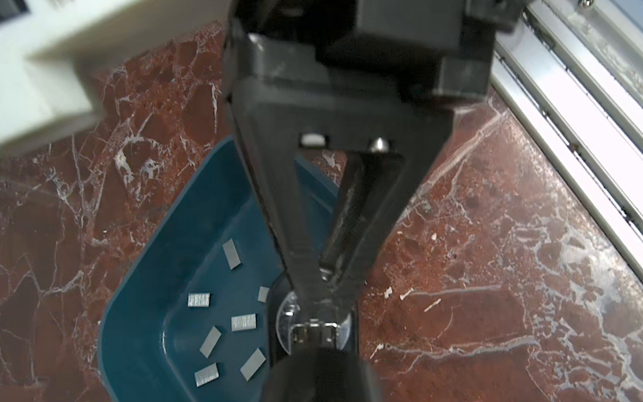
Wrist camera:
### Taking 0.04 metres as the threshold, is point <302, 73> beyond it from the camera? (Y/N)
Y

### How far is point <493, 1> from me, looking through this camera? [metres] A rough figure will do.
I'd estimate 0.09 metres.

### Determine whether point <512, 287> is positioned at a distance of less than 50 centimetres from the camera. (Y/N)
Y

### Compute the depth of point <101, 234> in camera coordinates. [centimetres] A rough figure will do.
Depth: 45 centimetres.

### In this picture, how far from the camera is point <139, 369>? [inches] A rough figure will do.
About 13 inches.

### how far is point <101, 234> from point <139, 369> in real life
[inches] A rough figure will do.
My estimate is 8 inches.

